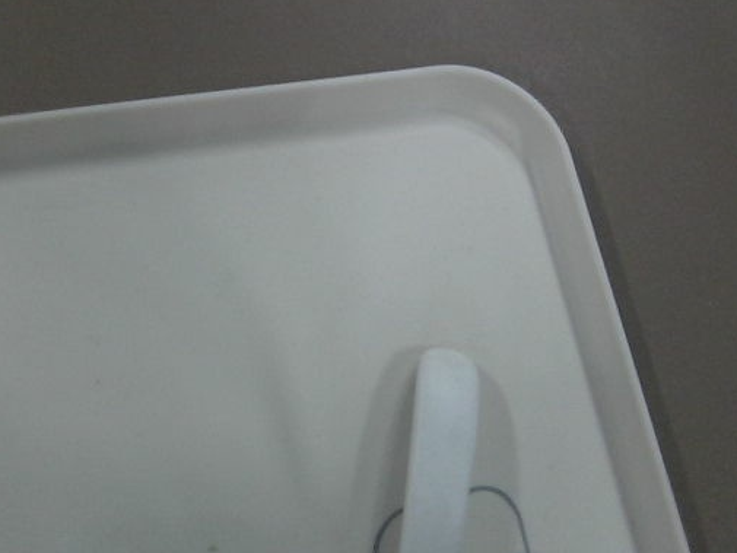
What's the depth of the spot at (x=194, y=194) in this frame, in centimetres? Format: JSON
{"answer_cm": 19.6}
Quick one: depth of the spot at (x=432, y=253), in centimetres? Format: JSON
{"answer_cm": 20.0}
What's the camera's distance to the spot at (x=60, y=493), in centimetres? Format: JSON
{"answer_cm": 17.3}
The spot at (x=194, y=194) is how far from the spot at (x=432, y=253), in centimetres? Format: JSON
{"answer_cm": 7.1}
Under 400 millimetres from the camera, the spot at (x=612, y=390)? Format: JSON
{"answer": true}
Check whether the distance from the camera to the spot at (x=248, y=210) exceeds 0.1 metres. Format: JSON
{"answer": true}
